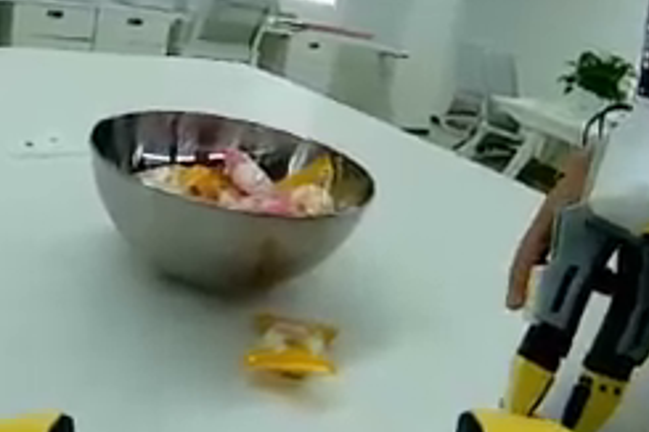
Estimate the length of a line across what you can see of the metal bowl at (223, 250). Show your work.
Physical span: about 15.7 cm
Opposite edges: (96, 179), (350, 230)
Apparent span = sqrt((350 - 96)^2 + (230 - 179)^2) = 259 px
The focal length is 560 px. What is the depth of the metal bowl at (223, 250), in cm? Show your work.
Depth = focal length * physical span / apparent span = 560 * 15.7 / 259 = 33.9 cm
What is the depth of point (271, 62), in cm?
320.6
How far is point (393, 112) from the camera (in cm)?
441.2
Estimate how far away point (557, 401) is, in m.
0.311
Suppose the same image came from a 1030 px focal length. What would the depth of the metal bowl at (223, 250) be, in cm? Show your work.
Depth = focal length * physical span / apparent span = 1030 * 15.7 / 259 = 62.4 cm
